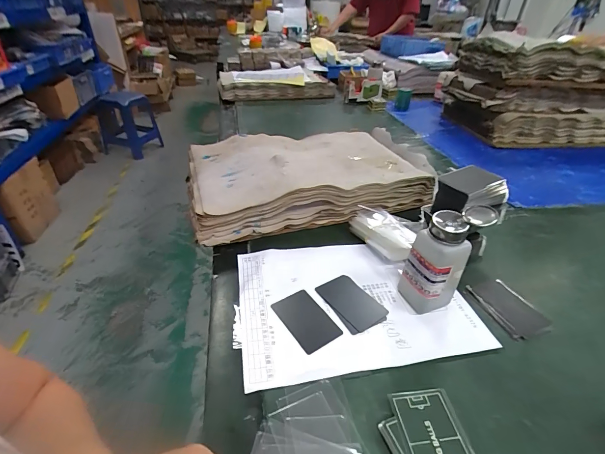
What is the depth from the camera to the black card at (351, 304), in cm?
42.4
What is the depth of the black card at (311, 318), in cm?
40.1
